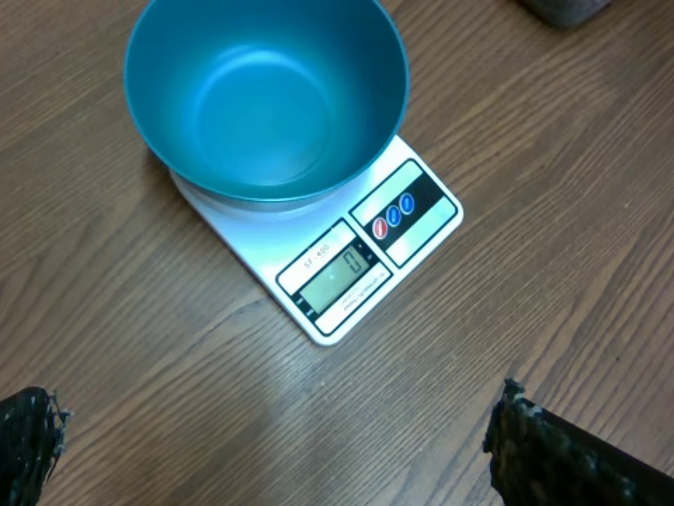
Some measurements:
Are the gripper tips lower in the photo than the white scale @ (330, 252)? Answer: Yep.
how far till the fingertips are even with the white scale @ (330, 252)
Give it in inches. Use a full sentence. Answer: The along-axis distance from the fingertips to the white scale @ (330, 252) works out to 8.7 inches.
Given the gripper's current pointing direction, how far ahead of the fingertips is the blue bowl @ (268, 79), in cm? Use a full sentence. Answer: In the pointing direction, the distance still to close between the jaws and the blue bowl @ (268, 79) is 28.4 centimetres.
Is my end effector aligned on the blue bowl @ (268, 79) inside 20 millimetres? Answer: Nope
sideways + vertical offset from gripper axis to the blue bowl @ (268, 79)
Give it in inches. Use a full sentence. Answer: The alignment correction needed for the blue bowl @ (268, 79) in the tool frame is 0.3 inches left and 1.6 inches up.
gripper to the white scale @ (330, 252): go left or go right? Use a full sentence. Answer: Compared with the jaws, the white scale @ (330, 252) is off to the right.
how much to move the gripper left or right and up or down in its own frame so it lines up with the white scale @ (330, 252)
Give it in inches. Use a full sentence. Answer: The in-plane displacement from the gripper axis to the white scale @ (330, 252) amounts to 1.5 inches right and 2.7 inches down.
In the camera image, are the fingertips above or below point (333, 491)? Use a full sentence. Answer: The fingertips appear above point (333, 491) in the camera image.
